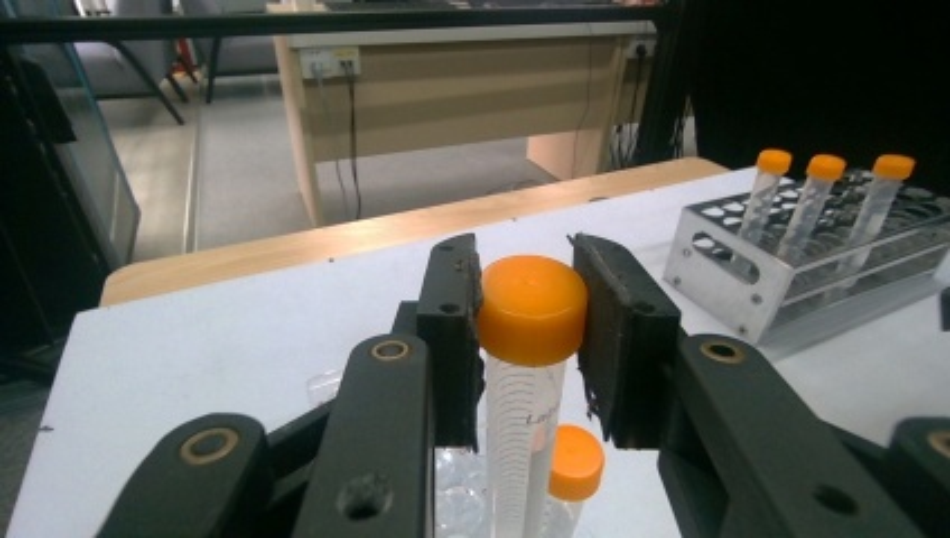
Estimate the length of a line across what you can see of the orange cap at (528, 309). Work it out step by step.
Real size ≈ 2.0 cm
Endpoints: (483, 305), (584, 316)
Apparent size = √((584 − 483)² + (316 − 305)²) = 102 px
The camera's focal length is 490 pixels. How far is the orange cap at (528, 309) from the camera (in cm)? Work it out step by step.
Depth = focal length × real size ÷ apparent size = 490 × 2.0 ÷ 102 = 9.6 cm
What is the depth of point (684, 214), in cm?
40.6
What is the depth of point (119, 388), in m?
0.321
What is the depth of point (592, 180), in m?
0.673
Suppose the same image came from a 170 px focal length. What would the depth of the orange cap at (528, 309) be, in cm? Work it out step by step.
Depth = focal length × real size ÷ apparent size = 170 × 2.0 ÷ 102 = 3.3 cm
